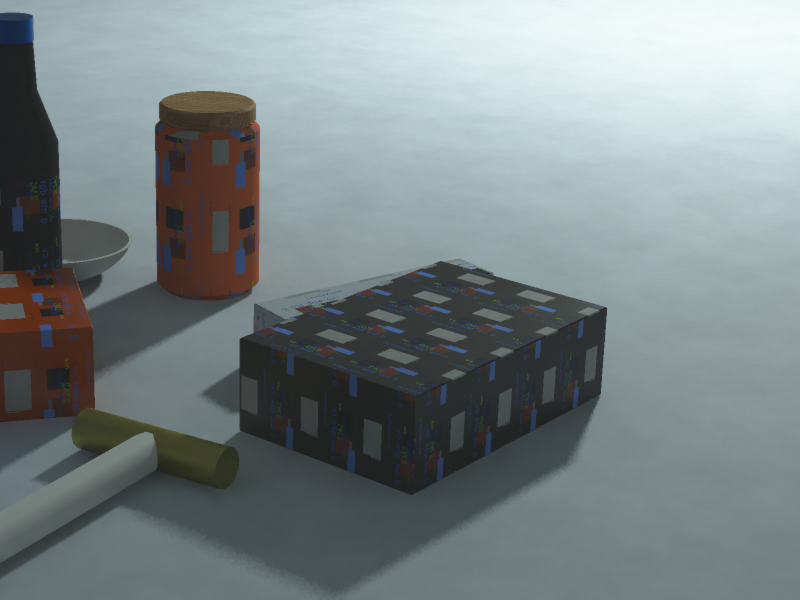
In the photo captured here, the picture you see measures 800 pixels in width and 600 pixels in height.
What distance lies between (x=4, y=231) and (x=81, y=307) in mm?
137

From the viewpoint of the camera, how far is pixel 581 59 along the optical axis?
7.608 ft

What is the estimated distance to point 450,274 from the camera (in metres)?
1.31

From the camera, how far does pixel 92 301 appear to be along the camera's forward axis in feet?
4.66

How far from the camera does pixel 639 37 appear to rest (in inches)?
96.99

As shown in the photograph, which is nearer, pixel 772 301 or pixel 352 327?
pixel 352 327

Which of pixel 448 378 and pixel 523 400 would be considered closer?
pixel 448 378

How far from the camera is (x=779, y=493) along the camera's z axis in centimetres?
113.5

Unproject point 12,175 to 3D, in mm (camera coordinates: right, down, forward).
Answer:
(-281, -90, 1313)

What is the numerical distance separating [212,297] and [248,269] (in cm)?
3.6

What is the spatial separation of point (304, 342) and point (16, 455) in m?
0.20

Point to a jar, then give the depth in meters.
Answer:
[207, 195], 1.395 meters

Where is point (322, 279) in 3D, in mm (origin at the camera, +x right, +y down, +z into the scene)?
(-64, -17, 1487)

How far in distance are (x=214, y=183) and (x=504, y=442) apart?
34.7 centimetres

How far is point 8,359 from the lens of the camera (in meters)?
1.18

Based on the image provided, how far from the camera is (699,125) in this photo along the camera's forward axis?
201.5cm

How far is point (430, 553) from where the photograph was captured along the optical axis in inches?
41.15

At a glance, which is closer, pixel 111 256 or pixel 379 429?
pixel 379 429
